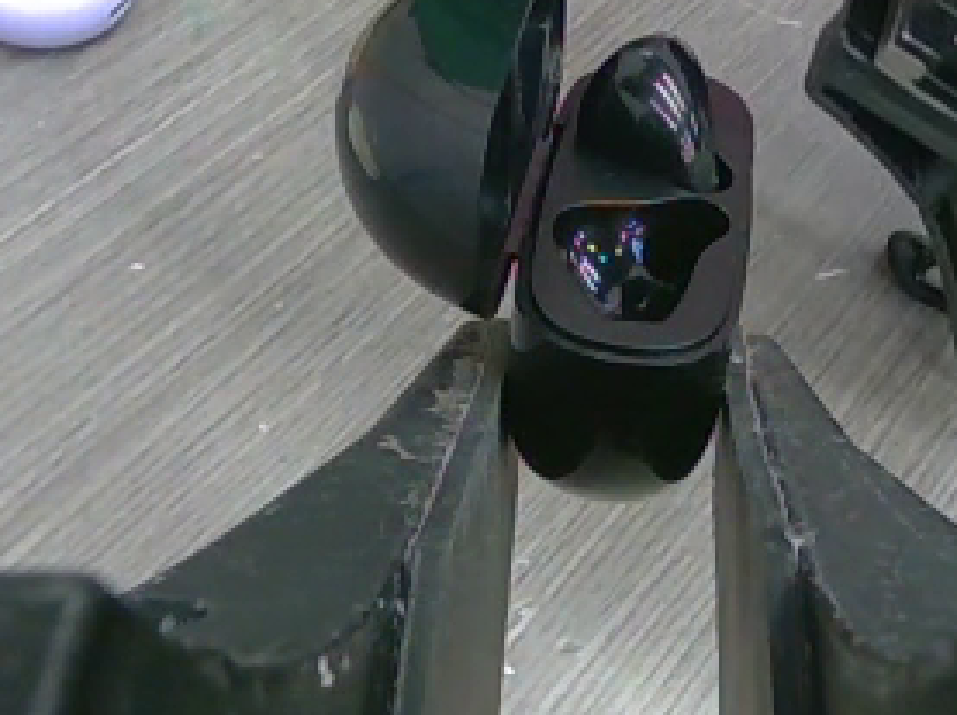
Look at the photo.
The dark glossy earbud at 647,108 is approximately 1.3 centimetres in width.
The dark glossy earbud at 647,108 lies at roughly 13.0 centimetres from the camera.
